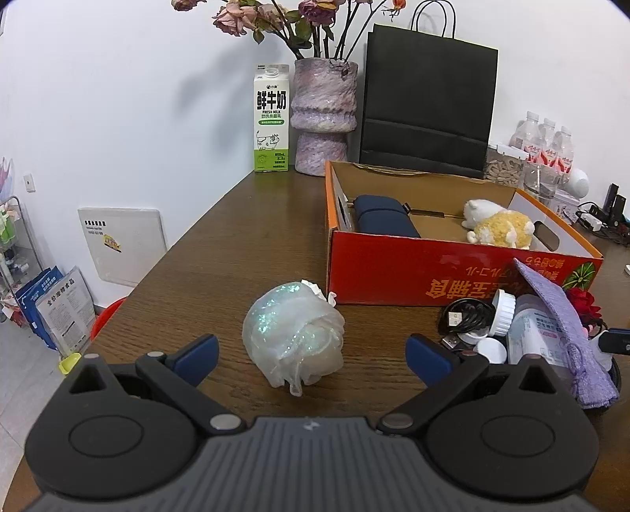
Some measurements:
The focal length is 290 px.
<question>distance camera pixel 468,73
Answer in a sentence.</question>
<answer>Seen from the camera, pixel 468,73 lies at a depth of 0.413 metres.</answer>
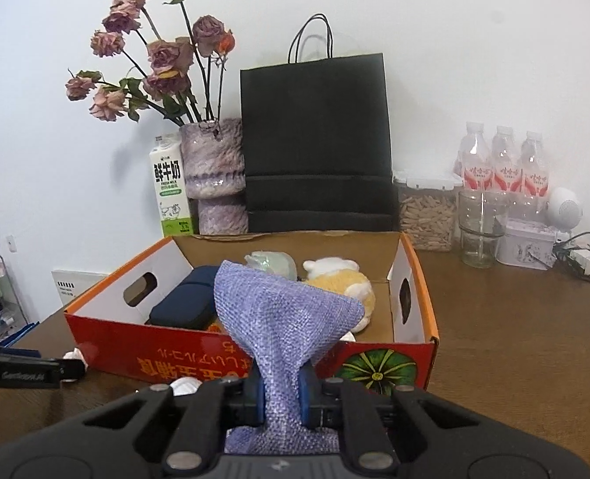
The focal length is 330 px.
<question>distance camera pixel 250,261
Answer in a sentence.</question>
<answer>Seen from the camera, pixel 250,261 lies at a depth of 0.380 metres.</answer>
